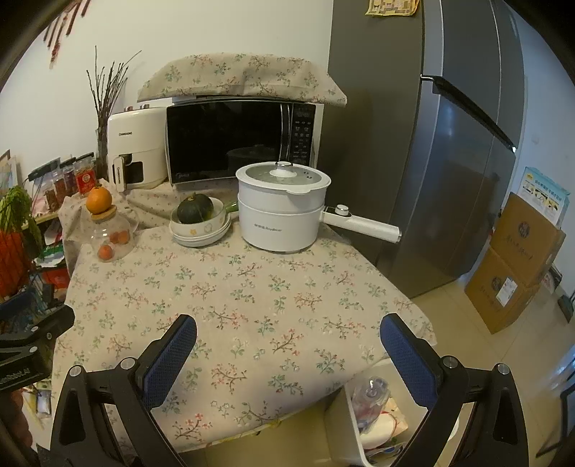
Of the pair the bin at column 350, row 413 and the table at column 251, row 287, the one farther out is the table.
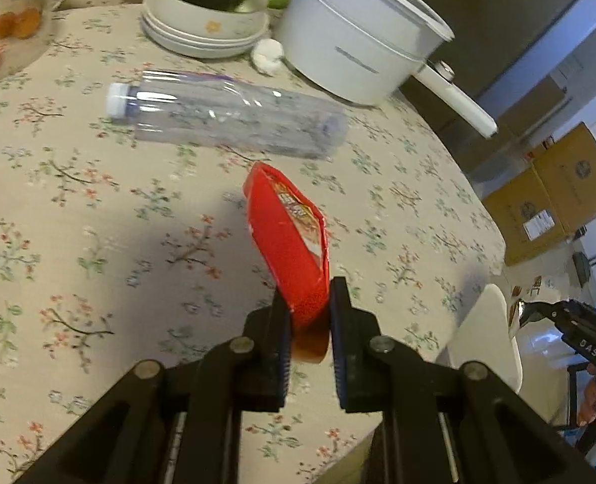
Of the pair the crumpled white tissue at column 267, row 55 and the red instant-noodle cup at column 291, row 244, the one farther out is the crumpled white tissue.
